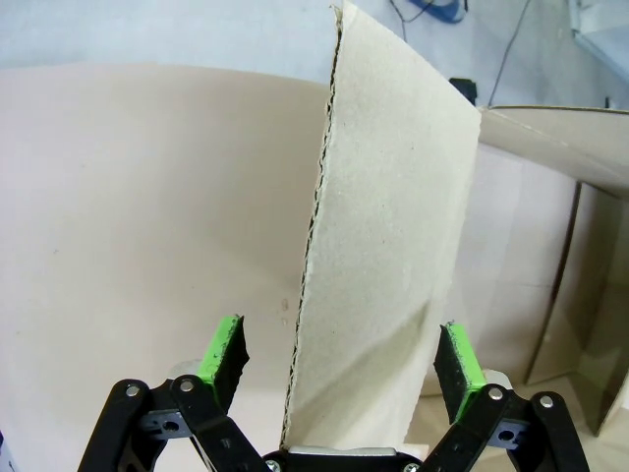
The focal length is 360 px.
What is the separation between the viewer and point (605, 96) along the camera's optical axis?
4.315ft

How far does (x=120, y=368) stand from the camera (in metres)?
0.26

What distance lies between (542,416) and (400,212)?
8.4cm

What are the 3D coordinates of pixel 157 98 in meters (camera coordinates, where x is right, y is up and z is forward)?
(-0.114, 0.103, 0.227)

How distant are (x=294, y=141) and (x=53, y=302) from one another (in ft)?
0.79

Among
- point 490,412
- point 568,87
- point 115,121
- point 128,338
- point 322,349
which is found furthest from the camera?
point 568,87

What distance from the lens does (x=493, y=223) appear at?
300mm

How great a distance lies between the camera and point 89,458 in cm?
6.7

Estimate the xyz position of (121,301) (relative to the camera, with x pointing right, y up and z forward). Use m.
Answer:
(-0.154, -0.048, 0.253)

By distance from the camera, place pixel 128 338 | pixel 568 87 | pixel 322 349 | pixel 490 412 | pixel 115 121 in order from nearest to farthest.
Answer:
pixel 490 412 → pixel 322 349 → pixel 115 121 → pixel 128 338 → pixel 568 87

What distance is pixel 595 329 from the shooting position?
37.6 centimetres

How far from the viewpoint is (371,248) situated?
11.8cm

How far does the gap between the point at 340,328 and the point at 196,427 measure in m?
0.06

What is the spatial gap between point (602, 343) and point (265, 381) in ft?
1.46

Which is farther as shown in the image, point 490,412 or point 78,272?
point 78,272

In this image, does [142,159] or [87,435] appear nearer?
[142,159]

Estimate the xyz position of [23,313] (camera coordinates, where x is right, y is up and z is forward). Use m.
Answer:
(-0.258, -0.063, 0.234)

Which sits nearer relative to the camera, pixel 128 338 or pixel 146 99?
pixel 146 99

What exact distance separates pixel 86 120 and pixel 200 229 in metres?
0.12

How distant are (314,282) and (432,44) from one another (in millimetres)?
1304

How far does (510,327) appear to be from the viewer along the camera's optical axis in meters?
0.34

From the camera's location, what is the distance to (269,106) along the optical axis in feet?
0.80

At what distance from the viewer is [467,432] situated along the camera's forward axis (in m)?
0.08
